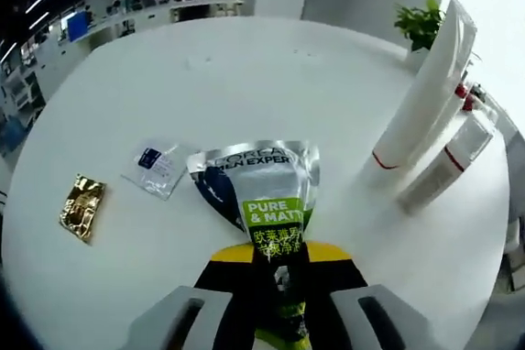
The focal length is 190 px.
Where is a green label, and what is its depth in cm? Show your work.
Pixel: (285, 210)
Edges: (245, 214), (303, 209)
Size in the image = √((303 - 245)² + (214 - 209)²) = 58 px
Actual size ≈ 3.5 cm
Depth = focal length × actual size / size in the image = 190 × 3.5 / 58 = 11.5 cm
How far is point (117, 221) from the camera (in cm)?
12.0
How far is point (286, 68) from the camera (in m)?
0.33
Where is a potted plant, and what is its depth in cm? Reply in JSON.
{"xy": [417, 28], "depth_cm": 48.3}
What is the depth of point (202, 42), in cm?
39.8
